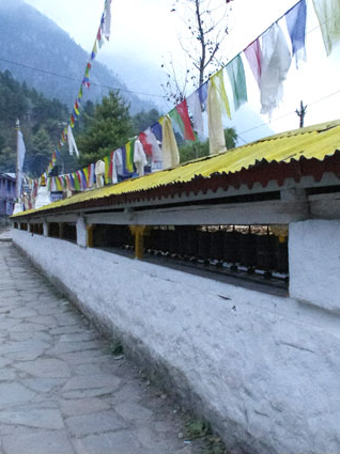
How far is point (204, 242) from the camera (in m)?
4.449
